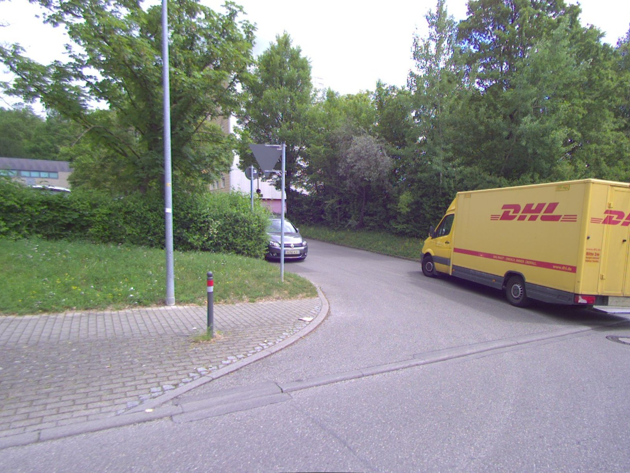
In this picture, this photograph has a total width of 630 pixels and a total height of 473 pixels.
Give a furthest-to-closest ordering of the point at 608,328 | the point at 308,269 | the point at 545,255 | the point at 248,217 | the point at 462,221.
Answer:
the point at 308,269 → the point at 248,217 → the point at 462,221 → the point at 545,255 → the point at 608,328

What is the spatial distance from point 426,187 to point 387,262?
5.05 meters

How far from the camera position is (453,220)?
37.8 ft

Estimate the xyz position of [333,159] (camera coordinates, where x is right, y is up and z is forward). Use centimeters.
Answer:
(115, 452, 2381)

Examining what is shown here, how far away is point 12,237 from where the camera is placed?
9.35m

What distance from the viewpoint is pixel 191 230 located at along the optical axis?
11.0m

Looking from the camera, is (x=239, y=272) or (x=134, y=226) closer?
(x=239, y=272)

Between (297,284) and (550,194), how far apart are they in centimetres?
569

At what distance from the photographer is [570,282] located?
7203 mm

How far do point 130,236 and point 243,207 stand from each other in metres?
3.34

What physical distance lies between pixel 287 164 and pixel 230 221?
16.3 metres

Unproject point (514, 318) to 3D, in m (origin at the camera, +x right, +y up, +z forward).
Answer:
(3.77, -1.49, 7.24)

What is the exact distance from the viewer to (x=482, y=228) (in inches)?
396

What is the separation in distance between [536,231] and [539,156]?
9.12 metres

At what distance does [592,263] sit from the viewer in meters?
7.00

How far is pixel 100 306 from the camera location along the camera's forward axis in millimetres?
6458

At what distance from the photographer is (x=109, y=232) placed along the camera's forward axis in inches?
397

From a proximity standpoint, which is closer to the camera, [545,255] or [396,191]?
[545,255]

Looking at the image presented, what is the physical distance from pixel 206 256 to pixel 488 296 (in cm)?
710

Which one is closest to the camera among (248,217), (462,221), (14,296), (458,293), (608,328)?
(14,296)

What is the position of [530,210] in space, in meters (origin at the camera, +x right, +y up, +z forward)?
(4.70, 0.54, 8.34)

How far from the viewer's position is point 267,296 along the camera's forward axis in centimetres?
797

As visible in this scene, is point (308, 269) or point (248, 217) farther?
point (308, 269)
